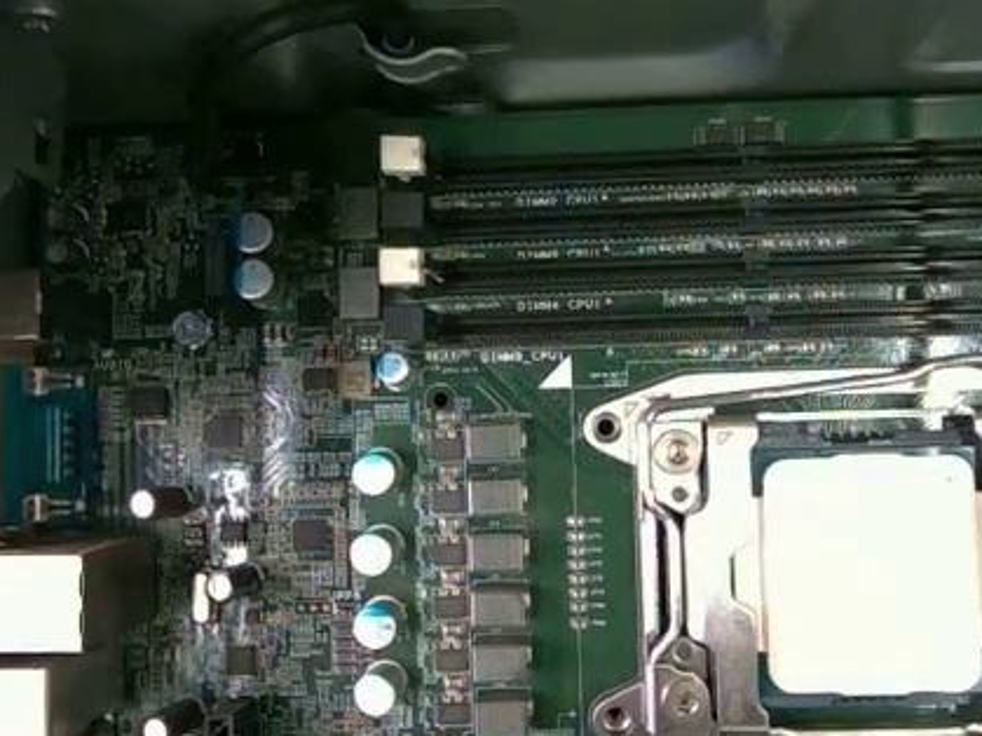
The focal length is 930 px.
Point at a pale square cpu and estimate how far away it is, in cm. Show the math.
Pixel: (873, 568)
Endpoints: (868, 450), (876, 696)
Size in the image = sqrt((876 - 868)**2 + (696 - 450)**2) = 246 px
Real size ~ 4.5 cm
Depth = focal length * real size / size in the image = 930 * 4.5 / 246 = 17.0 cm
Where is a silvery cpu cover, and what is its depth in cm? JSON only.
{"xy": [708, 638], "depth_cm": 17.1}
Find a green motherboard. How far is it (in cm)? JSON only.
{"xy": [544, 514], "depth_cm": 17.9}
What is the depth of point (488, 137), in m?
0.182
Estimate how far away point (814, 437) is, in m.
0.173
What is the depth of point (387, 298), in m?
0.177
